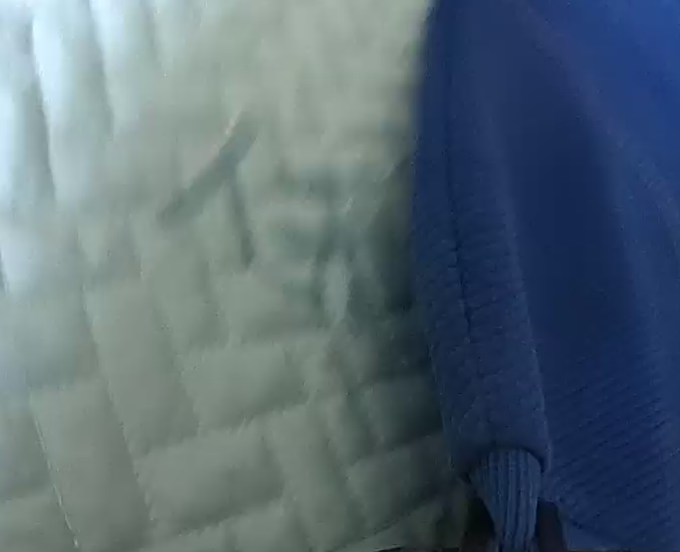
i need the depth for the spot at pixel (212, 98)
around 15.8cm
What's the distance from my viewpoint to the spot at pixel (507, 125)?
around 22.8cm
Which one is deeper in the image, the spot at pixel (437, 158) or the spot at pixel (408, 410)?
the spot at pixel (437, 158)
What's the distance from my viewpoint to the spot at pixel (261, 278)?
around 15.1cm
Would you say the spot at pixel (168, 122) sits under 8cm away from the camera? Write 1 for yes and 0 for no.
0
